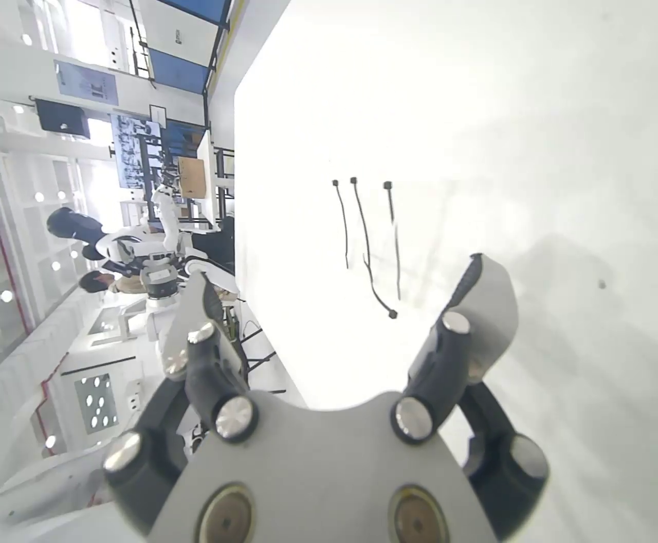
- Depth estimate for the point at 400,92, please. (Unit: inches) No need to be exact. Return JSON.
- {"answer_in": 7}
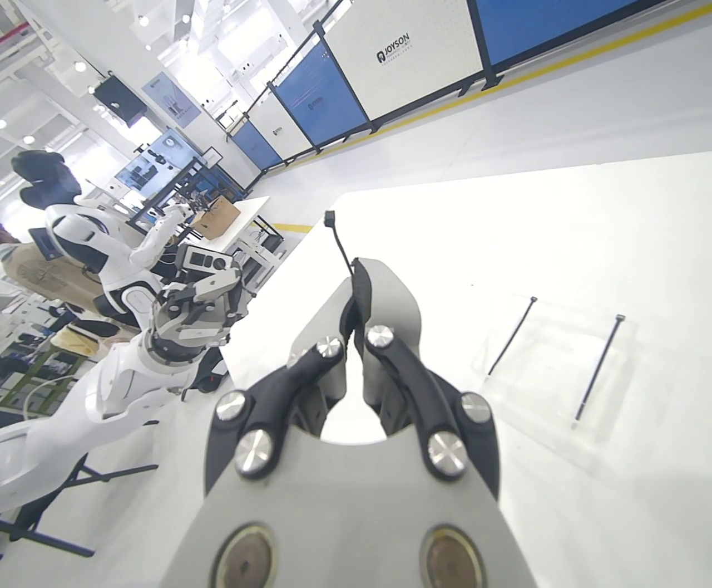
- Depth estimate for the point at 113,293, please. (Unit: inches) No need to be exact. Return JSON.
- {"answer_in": 58}
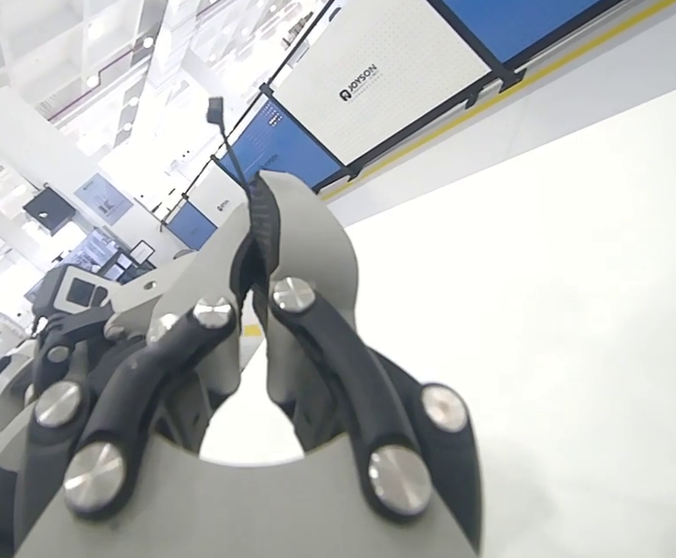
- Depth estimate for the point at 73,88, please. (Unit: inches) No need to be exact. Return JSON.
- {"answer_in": 247}
